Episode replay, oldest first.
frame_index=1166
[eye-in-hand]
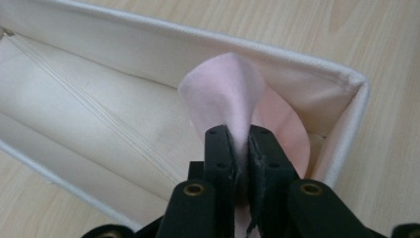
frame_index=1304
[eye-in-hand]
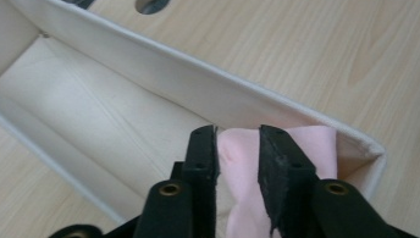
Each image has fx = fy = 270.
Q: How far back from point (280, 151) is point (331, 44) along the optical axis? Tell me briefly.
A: The extra depth of point (331, 44) over point (280, 151) is 18.8 centimetres.
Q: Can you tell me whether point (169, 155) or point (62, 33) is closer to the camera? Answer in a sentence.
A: Checking point (169, 155) against point (62, 33), the one with less depth is point (169, 155).
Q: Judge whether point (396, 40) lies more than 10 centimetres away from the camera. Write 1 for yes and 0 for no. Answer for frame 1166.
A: 1
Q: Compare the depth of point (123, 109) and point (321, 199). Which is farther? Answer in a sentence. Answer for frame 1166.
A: From the camera's viewpoint, the farther of point (123, 109) and point (321, 199) is point (123, 109).
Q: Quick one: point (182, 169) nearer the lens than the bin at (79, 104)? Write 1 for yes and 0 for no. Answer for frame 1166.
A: 1
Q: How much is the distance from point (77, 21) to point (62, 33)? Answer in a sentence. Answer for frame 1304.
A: Taking depth into account, point (77, 21) and point (62, 33) are 8.4 centimetres apart.
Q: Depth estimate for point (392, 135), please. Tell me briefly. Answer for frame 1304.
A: By my estimate, point (392, 135) is 22.2 centimetres from the camera.
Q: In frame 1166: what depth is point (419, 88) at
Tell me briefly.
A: Looking through the camera, point (419, 88) is about 20.0 centimetres away.
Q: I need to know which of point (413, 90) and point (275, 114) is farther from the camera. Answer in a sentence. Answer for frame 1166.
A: Comparing point (275, 114) and point (413, 90), the more distant object is point (413, 90).
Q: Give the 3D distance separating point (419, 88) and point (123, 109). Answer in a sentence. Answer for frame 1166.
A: Measured point to point, point (419, 88) and point (123, 109) are 24.5 centimetres apart.
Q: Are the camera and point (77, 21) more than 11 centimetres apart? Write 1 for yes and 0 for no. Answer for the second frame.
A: 1
